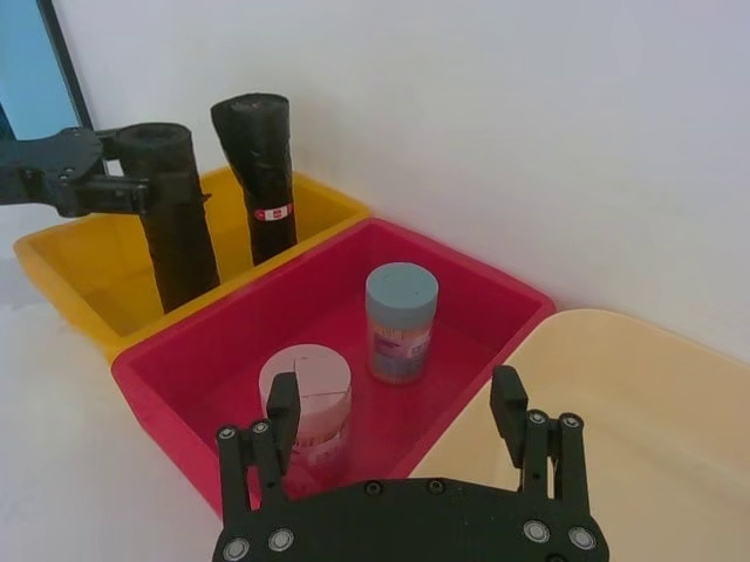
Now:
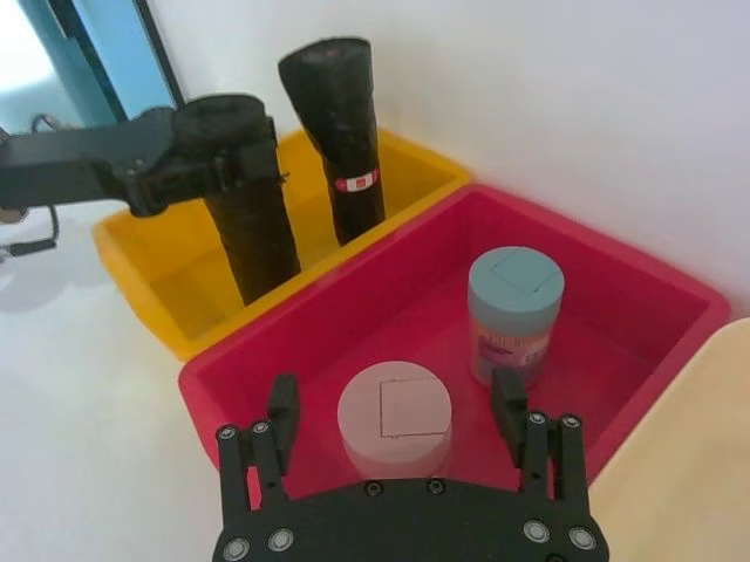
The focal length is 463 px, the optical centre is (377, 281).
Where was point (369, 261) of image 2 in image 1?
[284, 275]
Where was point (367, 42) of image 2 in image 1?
[285, 99]
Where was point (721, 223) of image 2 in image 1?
[546, 246]
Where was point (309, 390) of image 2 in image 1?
[228, 389]
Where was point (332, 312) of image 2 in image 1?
[251, 317]
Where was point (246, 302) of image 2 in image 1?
[169, 309]
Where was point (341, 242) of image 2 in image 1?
[257, 263]
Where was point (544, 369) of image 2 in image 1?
[428, 365]
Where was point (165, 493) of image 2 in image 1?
[85, 486]
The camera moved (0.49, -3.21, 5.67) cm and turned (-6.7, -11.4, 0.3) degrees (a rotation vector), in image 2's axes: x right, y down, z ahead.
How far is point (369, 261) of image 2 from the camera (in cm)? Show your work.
Same point in image 1: (284, 275)
Lens distortion: small
With the camera's turn undone = (284, 275) rotated by (6.7, 11.4, -0.3) degrees = (377, 221)
Shift in y = 221 - 261 = -40 px
Pixels from centre = 221 - 281 = -60 px
Depth = (focal length * move down - pixels from centre * move ahead) / shift = (463 * (-3.21) - (-60) * 5.67) / (-40) = (-1486.23 - (-340.2)) / (-40) = -1146.03 / (-40) = 28.7 cm
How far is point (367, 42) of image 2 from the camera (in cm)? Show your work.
Same point in image 1: (285, 99)
Lens distortion: small
With the camera's turn undone = (285, 99) rotated by (6.7, 11.4, -0.3) degrees = (375, 38)
Shift in x = 375 - 367 = 8 px, too small to triangulate
Estimated depth ≈ 28.8 cm
